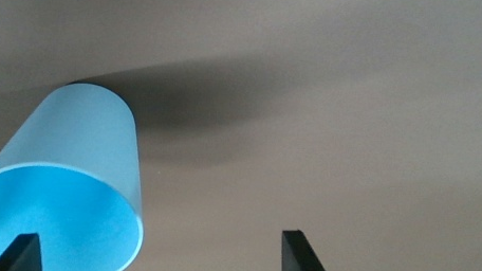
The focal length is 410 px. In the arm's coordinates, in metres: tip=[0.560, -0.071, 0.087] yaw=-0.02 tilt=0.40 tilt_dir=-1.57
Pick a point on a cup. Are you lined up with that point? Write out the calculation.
Cup: pixel (76, 150)
Spot straight below the gripper: (168, 112)
Gap right in the image: about -0.036 m
Gap up in the image: about 0.025 m (as if seen from straight overhead; perspective puts the point's pixel below the landing spot)
Image right, in the arm's axes = (cos(yaw), sin(yaw)) = (cos(-0.02), sin(-0.02)) = (1.000, -0.020)
Image up, in the arm's axes = (-sin(yaw), cos(yaw)) = (0.020, 1.000)
Move = gap right * image right + gap up * image up = -0.036 * (1.000, -0.020) + 0.025 * (0.020, 1.000) = (-0.035, 0.026) m
Target = tip + move = (0.560, -0.071) + (-0.035, 0.026) = (0.525, -0.045) m
Length of the move = sqrt((-0.035)^2 + 0.026^2) = 0.044 m
Lined up (within 0.02 m)? 0.044 >= 0.02, so no
